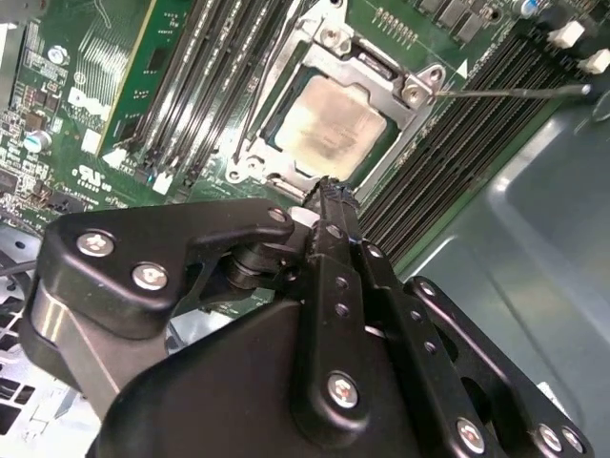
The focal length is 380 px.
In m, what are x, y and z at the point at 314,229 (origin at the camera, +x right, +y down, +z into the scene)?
(0.004, 0.001, 0.124)

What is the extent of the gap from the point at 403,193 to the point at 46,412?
0.768ft

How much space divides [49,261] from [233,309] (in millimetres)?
190

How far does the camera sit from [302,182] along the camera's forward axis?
195 millimetres

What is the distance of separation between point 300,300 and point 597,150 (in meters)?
0.15

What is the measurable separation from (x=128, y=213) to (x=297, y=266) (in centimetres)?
5.0

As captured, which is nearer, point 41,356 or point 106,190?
point 41,356

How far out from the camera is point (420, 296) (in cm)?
11.4

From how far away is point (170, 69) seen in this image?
0.17 metres

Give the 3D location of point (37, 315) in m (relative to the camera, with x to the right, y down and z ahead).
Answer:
(-0.050, 0.017, 0.071)

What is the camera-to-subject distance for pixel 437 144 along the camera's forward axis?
191 millimetres

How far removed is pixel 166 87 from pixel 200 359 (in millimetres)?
145

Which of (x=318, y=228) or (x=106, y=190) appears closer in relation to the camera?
(x=318, y=228)

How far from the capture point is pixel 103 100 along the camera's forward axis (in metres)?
0.18

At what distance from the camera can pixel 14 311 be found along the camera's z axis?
0.24m

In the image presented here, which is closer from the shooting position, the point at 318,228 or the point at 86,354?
the point at 86,354

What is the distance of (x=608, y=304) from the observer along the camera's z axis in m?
0.13

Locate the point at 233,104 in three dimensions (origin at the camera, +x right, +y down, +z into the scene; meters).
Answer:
(-0.033, -0.058, 0.178)

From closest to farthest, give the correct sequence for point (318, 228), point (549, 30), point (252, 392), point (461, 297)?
point (252, 392) < point (318, 228) < point (549, 30) < point (461, 297)

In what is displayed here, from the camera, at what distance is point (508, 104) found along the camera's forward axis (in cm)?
18.1

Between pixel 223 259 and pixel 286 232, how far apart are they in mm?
20

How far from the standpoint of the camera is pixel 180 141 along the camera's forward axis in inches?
7.30

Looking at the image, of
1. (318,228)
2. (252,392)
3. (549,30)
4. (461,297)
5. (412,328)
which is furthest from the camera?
(461,297)
